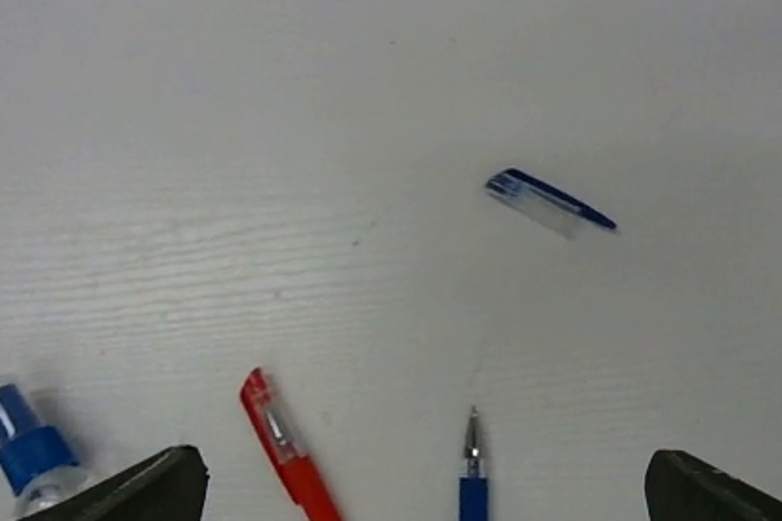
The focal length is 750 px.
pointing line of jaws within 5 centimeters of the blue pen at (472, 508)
nope

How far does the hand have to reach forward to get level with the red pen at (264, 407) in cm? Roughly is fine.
8 centimeters

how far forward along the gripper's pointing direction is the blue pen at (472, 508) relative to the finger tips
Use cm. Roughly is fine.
5 centimeters

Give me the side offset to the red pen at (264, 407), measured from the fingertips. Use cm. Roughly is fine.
6 centimeters to the left

